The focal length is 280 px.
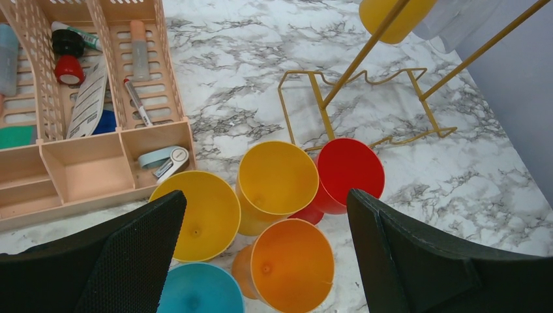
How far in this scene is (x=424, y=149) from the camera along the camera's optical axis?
1.911 feet

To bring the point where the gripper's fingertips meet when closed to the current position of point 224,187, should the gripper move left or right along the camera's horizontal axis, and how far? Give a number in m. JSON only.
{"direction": "left", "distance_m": 0.046}

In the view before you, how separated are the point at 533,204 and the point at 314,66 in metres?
0.558

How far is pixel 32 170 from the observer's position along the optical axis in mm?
350

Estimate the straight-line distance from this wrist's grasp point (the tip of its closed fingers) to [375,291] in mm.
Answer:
68

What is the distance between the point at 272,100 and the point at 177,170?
221 mm

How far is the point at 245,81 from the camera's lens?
528 mm

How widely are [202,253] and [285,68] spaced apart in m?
0.406

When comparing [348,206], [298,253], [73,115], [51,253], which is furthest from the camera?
[73,115]

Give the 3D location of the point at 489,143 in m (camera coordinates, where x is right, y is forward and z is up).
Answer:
(0.482, 0.642, 0.037)

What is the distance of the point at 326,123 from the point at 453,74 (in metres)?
0.245

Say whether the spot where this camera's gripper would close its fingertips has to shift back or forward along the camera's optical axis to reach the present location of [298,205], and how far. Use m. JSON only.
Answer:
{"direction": "forward", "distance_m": 0.153}

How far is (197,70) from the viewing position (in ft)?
1.671

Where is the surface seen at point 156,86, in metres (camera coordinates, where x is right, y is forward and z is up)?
(-0.207, 0.472, 0.123)

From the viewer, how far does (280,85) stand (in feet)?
1.754

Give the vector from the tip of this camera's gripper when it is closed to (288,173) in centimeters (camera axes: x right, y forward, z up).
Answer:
(1.9, 19.3, 0.2)

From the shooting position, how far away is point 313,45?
2.012 ft

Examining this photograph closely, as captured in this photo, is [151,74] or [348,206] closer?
[348,206]

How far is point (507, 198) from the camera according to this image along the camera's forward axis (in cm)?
59.1

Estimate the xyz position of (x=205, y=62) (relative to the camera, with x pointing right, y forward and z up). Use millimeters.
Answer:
(-137, 521, 179)

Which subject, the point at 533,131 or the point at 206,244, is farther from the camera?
the point at 533,131

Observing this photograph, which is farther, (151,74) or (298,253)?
(151,74)

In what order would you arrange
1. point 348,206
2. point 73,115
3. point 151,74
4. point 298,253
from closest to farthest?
point 348,206
point 298,253
point 73,115
point 151,74

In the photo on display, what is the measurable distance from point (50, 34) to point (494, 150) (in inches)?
35.05

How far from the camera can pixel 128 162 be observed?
0.358m

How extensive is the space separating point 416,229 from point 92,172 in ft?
1.336

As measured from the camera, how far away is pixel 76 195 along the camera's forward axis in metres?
0.357
